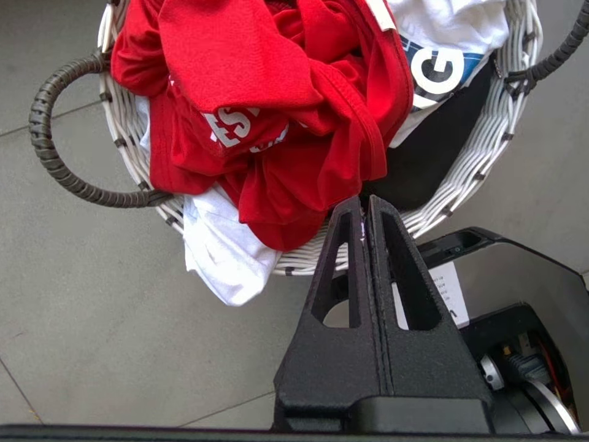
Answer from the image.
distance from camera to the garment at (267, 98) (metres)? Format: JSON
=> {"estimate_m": 0.220}
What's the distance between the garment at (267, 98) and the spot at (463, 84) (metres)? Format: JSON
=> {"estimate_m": 0.212}
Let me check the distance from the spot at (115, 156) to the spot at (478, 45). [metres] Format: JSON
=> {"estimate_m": 0.560}
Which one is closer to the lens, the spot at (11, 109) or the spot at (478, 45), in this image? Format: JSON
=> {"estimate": "spot at (478, 45)"}
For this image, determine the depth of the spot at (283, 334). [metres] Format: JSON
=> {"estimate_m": 0.763}
